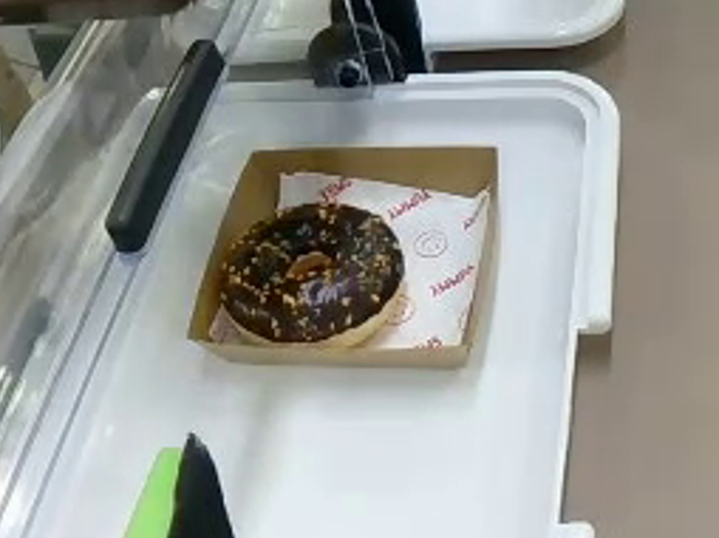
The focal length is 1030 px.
The actual distance between the chocolate donut at pixel x=312, y=273 and the carton at pixel x=445, y=171 is close to 9.7 centimetres.
Seen from the camera, the chocolate donut at pixel x=312, y=273 lies at a depth of 51.0 centimetres.
The breadth of the chocolate donut at pixel x=312, y=273 is about 9.2 centimetres.
